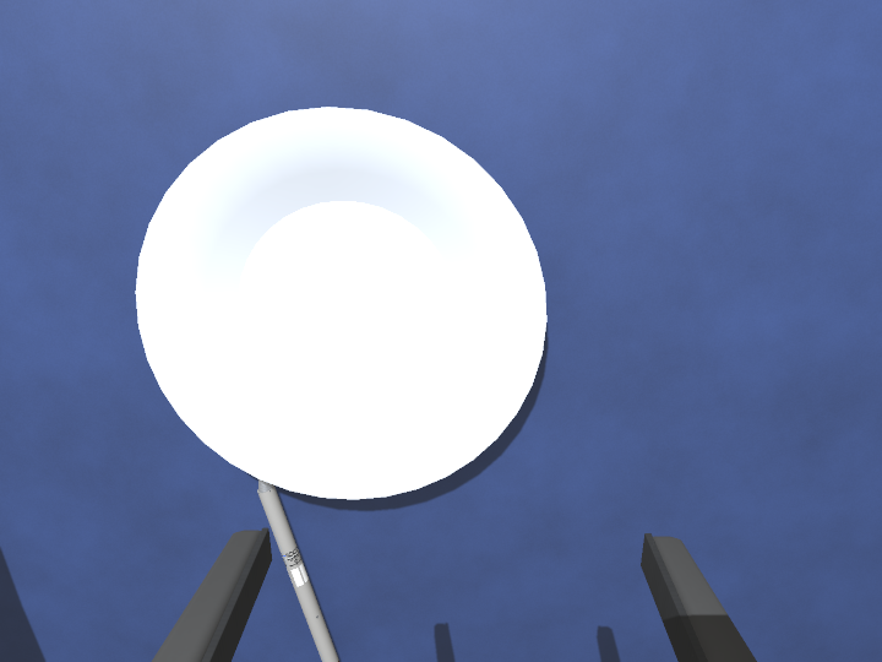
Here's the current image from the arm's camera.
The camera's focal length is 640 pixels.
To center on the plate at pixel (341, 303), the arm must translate left.
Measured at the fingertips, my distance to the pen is 25cm.
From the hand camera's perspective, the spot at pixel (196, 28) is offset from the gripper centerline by 11cm up.
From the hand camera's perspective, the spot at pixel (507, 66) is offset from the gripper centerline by 9cm up.
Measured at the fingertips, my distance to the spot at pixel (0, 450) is 31cm.
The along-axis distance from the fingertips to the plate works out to 18cm.
